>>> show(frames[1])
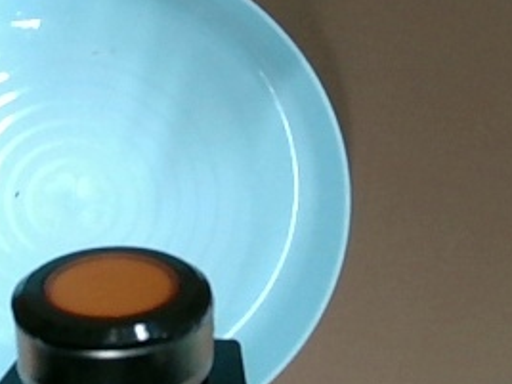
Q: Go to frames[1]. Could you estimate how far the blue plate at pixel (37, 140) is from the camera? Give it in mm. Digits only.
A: 239
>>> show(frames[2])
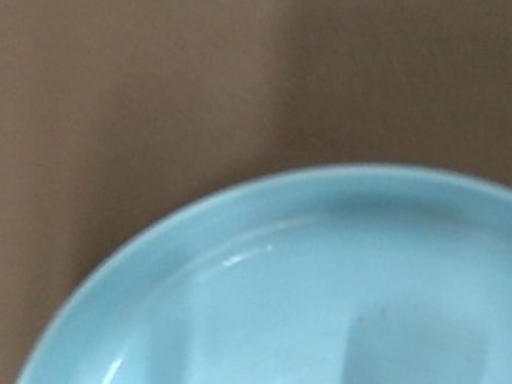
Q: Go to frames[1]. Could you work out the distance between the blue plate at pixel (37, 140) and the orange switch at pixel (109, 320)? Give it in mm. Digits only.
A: 136
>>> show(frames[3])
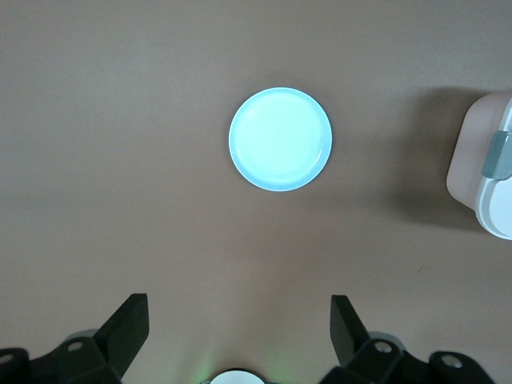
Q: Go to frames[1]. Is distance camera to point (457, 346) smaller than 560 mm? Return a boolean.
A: True
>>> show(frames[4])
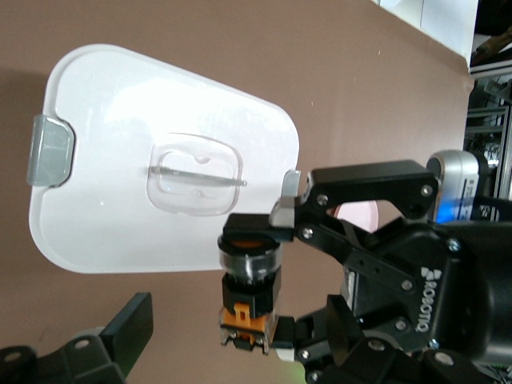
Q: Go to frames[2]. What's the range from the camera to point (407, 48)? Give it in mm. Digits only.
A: 178
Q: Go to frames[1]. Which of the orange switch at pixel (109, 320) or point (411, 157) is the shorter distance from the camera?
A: orange switch at pixel (109, 320)
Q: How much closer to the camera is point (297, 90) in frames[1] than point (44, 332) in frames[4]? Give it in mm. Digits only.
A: 190
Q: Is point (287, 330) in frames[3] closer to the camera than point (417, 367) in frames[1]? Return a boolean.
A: False
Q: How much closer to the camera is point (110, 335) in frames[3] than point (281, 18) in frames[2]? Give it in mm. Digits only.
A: 68
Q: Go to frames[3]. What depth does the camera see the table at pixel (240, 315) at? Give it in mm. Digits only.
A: 677
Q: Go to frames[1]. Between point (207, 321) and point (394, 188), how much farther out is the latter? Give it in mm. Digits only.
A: 147
